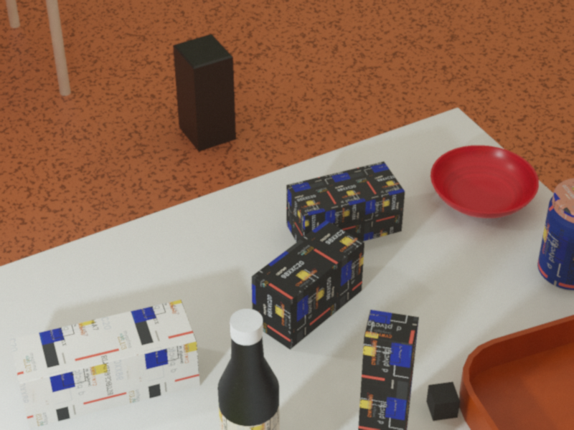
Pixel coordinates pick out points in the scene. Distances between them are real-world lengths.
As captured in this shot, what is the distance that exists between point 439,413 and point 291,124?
182.2 cm

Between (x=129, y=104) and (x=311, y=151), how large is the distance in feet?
1.679

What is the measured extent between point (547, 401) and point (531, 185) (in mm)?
350

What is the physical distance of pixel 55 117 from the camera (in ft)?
10.086

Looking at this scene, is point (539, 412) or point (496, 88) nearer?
point (539, 412)

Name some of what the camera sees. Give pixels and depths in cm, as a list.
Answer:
- box [105,362]: 126.3 cm
- block [443,400]: 128.4 cm

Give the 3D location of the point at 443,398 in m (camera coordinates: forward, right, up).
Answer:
(1.286, 0.168, -0.199)

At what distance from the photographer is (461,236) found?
1522 mm

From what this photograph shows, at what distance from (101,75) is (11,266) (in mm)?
1797

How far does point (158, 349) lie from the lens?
4.188 ft

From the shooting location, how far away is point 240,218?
60.94 inches

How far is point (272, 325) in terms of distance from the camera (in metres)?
1.376

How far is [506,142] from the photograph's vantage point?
2.994 meters

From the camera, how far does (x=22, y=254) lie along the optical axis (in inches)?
105.81

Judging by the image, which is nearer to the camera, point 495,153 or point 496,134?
point 495,153

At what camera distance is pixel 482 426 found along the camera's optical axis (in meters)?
1.256

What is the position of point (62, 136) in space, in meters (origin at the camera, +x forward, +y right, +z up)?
(3.013, -0.567, 0.199)

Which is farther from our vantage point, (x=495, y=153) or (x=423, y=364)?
(x=495, y=153)
